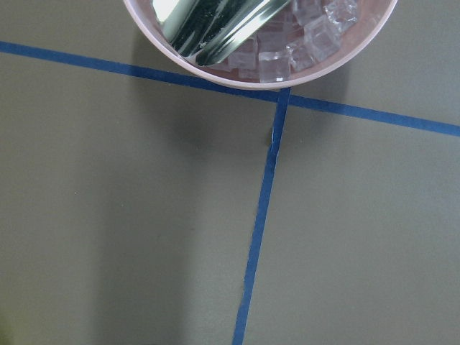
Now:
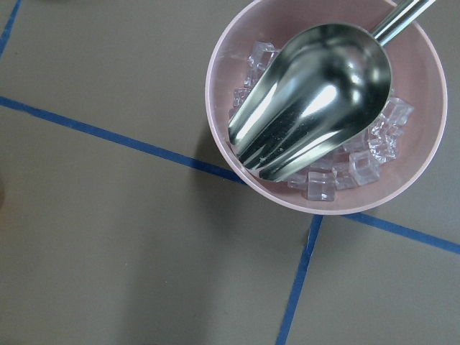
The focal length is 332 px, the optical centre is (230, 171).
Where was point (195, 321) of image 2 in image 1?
[160, 242]
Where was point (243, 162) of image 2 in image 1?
[177, 50]
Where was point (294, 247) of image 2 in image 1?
[257, 149]
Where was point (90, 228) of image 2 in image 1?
[28, 160]
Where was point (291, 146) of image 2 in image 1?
[228, 22]
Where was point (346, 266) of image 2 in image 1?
[316, 162]
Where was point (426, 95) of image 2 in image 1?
out of view
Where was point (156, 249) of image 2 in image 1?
[105, 172]
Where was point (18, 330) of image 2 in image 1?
out of view
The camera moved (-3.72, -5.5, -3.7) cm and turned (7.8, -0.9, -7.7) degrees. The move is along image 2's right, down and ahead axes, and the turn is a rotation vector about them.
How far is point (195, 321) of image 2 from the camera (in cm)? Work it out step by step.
Match in image 1: (160, 242)
Lens distortion: small
Without the rotation = (160, 242) rotated by (-7.8, 0.9, 7.7) degrees = (151, 280)
Parallax in x = 151 − 195 = -44 px
Pixels from centre = 151 − 230 = -79 px
Depth = (focal length × move right − pixels from centre × move ahead) ÷ parallax = (332 × (-3.72) − (-79) × (-3.7)) ÷ (-44) = (-1235.04 − 292.3) ÷ (-44) = -1527.34 ÷ (-44) = 34.7 cm
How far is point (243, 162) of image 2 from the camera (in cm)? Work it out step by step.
Match in image 1: (177, 50)
Lens distortion: small
Without the rotation = (177, 50) rotated by (-7.8, 0.9, 7.7) degrees = (197, 94)
Parallax in y = 94 − 162 = -68 px
Pixels from centre = 94 − 171 = -77 px
Depth = (focal length × move down − pixels from centre × move ahead) ÷ parallax = (332 × (-5.5) − (-77) × (-3.7)) ÷ (-68) = (-1826 − 284.9) ÷ (-68) = -2110.9 ÷ (-68) = 31.0 cm
